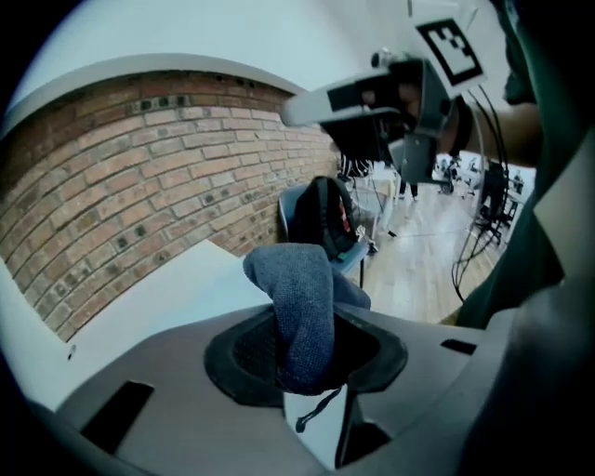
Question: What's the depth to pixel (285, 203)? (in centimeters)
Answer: 85.0

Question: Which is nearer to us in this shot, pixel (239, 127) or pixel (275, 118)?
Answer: pixel (239, 127)

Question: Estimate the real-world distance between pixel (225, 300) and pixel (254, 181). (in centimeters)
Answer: 59.2

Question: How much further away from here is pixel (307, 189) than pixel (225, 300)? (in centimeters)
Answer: 39.4

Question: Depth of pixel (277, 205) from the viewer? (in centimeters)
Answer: 86.4

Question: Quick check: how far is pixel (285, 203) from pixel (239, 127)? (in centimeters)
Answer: 48.4

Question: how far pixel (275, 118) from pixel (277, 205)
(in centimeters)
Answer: 54.0

